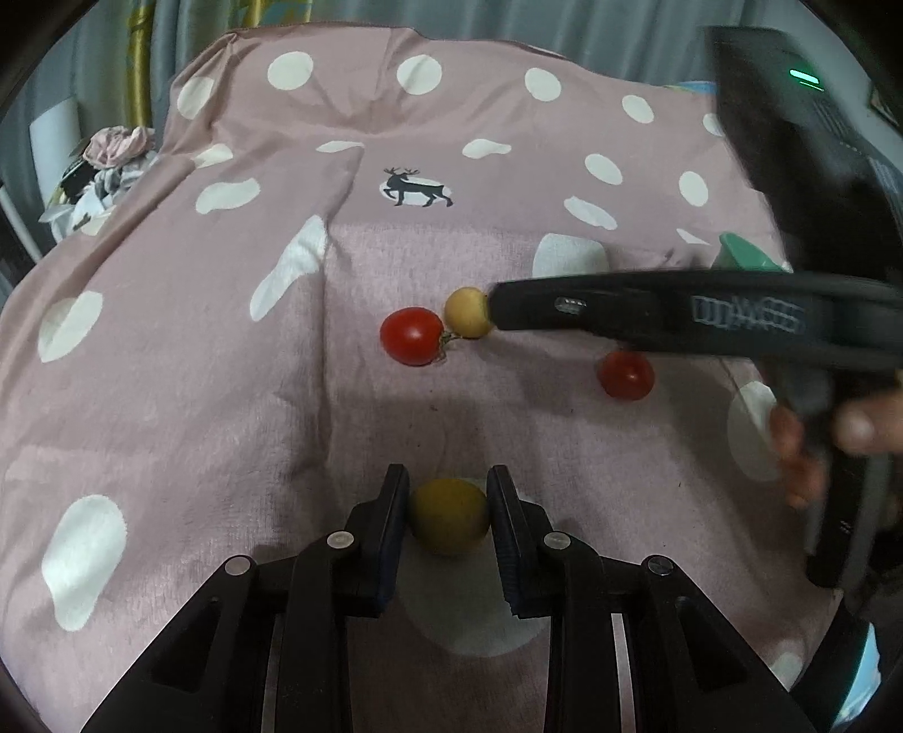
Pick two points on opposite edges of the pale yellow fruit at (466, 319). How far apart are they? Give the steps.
True size ≈ 2.7 cm
Edge pixels: (461, 288), (470, 339)
Size in the image = √((470 - 461)² + (339 - 288)²) = 52 px
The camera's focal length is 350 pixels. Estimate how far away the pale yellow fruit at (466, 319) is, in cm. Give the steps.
Distance = focal length × true size / size in the image = 350 × 2.7 / 52 = 18.2 cm
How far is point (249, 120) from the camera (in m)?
0.32
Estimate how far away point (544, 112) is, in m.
0.41
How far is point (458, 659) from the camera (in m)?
0.09
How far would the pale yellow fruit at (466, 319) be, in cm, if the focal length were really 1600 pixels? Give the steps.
Distance = focal length × true size / size in the image = 1600 × 2.7 / 52 = 83.1 cm
